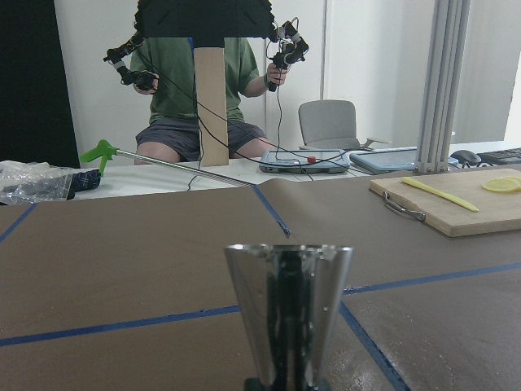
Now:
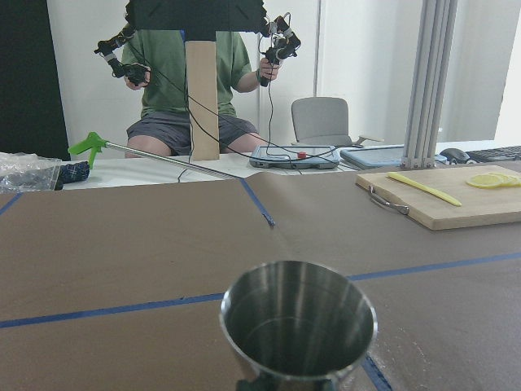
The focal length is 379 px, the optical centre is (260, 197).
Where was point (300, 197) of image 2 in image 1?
[314, 204]
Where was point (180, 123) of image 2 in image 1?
[188, 129]
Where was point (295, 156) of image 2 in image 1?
[305, 161]
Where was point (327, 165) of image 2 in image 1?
[337, 169]
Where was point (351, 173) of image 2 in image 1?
[364, 179]
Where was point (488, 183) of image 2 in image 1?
[504, 187]
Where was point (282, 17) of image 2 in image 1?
[289, 22]
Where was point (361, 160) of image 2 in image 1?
[372, 163]
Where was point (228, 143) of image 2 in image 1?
[236, 148]
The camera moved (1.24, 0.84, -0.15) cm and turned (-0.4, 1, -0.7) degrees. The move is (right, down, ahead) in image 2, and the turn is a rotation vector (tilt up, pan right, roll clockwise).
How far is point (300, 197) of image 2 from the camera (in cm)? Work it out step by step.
In image 1: (314, 204)
Lens distortion: small
Without the rotation = (314, 204) rotated by (0.4, -1, 0.7) degrees = (307, 202)
Shift in x = 307 - 300 = 7 px, too small to triangulate
Depth by eye ~ 66.3 cm
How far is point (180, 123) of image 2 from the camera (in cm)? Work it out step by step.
In image 1: (188, 129)
Lens distortion: small
Without the rotation = (188, 129) rotated by (0.4, -1, 0.7) degrees = (182, 125)
Shift in x = 182 - 180 = 2 px, too small to triangulate
Depth by eye ~ 165.7 cm
